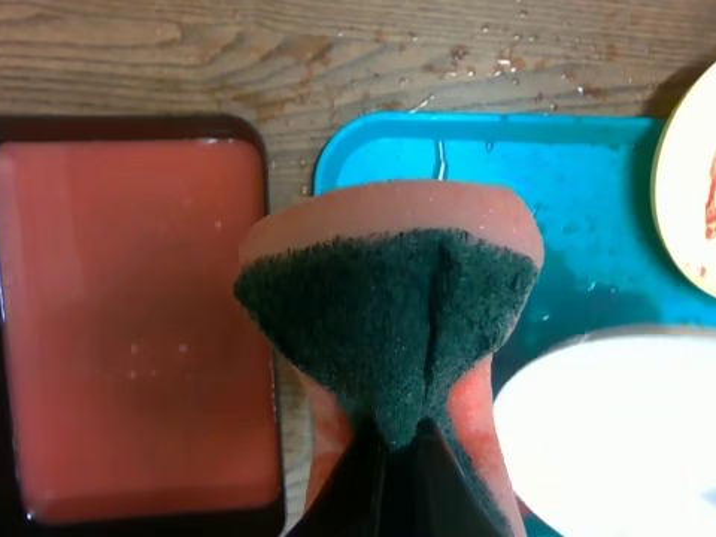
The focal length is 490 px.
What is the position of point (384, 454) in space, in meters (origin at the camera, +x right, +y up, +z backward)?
(0.004, -0.030, -0.078)

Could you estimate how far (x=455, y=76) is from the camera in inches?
12.80

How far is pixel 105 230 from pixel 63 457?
0.155 m

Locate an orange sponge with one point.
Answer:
(387, 305)

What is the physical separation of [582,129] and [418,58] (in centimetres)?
12.2

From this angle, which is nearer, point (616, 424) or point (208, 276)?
point (616, 424)

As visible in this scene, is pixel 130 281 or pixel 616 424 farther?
pixel 130 281

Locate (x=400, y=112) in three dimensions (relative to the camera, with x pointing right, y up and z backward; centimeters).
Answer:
(2.8, 10.1, -31.3)

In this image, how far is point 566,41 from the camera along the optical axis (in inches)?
12.80

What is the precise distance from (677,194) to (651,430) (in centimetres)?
18.5

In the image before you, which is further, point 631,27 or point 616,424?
point 631,27

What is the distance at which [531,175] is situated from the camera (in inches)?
12.99

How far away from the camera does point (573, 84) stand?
328 mm

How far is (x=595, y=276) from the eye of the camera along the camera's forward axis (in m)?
0.338

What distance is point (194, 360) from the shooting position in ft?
1.091

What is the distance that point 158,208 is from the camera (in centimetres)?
32.3

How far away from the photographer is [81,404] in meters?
0.333

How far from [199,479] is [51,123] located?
9.73 inches
